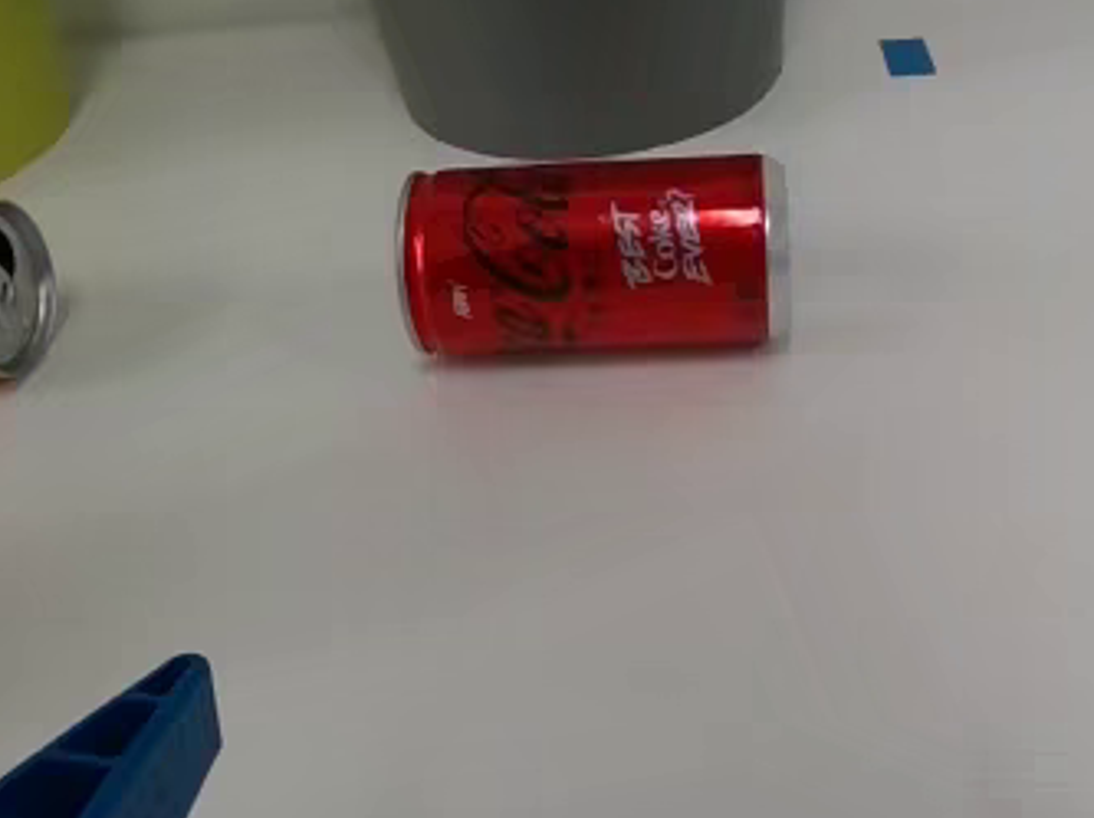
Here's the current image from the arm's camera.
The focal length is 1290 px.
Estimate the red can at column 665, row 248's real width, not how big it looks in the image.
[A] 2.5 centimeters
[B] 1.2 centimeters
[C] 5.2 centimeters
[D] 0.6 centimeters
[C] 5.2 centimeters
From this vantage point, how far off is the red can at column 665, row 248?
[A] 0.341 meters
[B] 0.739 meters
[A] 0.341 meters
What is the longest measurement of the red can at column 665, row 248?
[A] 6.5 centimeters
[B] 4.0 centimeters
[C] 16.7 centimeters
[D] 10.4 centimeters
[D] 10.4 centimeters
